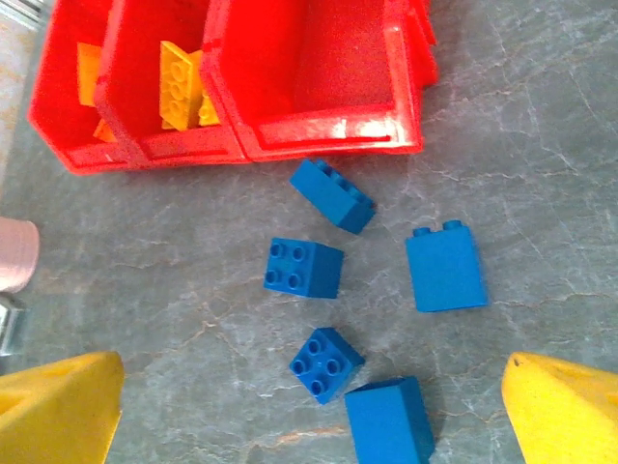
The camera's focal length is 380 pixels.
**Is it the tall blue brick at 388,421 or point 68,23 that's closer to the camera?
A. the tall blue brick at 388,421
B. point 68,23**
A.

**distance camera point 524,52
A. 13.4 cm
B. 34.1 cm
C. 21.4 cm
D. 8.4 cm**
C.

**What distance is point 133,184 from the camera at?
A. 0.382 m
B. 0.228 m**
A.

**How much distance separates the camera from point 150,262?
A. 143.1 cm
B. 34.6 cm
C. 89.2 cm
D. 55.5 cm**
B.

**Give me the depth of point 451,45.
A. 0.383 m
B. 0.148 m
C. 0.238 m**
C.

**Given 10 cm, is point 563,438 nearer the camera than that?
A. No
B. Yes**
B.

